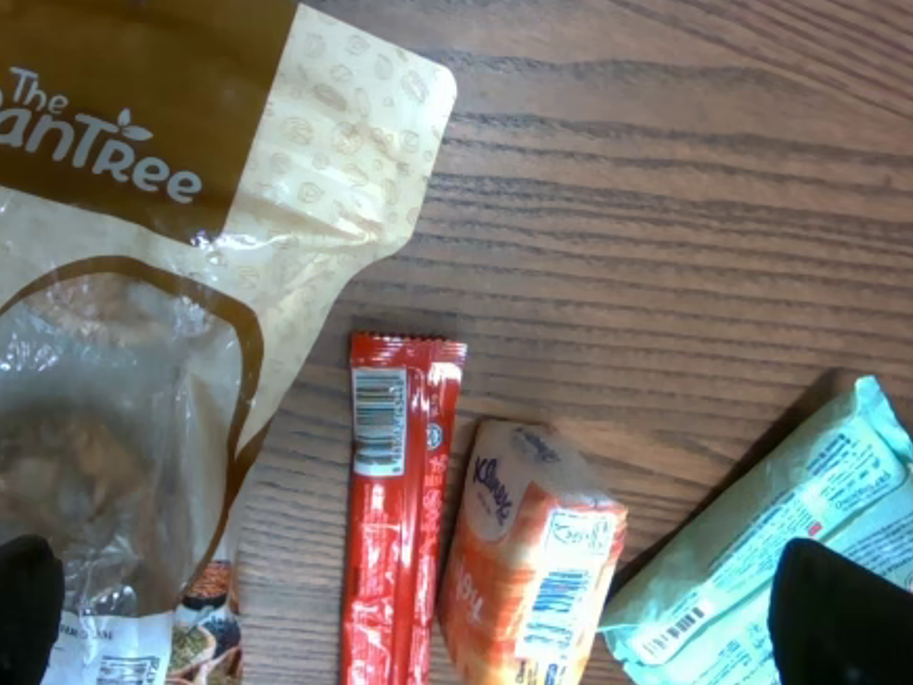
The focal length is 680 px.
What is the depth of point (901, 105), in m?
0.219
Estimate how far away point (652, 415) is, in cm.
23.0
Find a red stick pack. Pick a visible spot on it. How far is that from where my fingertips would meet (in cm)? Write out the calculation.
Where the fingertips would meet: pixel (400, 575), depth ≈ 9.5 cm
Red stick pack: pixel (403, 367), depth ≈ 19.5 cm
Forward = object depth − fingertip depth = 19.5 − 9.5 = 10.0 cm
Right of the fingertips ≈ 0.0 cm
Down from the fingertips ≈ -2.4 cm
Total distance = √(forward² + right² + down²) = √(10.0² + 0.0² + (-2.4)²) = 10.3 cm
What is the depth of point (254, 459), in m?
0.201
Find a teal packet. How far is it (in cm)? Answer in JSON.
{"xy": [840, 489], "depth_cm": 22.4}
